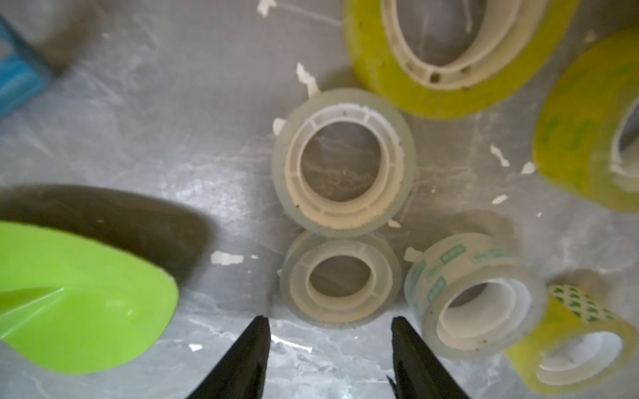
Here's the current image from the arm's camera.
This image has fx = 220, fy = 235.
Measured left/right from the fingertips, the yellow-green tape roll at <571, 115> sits 2.8in right.
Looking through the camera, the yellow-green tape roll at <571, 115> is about 2.6in away.
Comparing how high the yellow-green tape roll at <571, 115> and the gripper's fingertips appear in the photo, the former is higher.
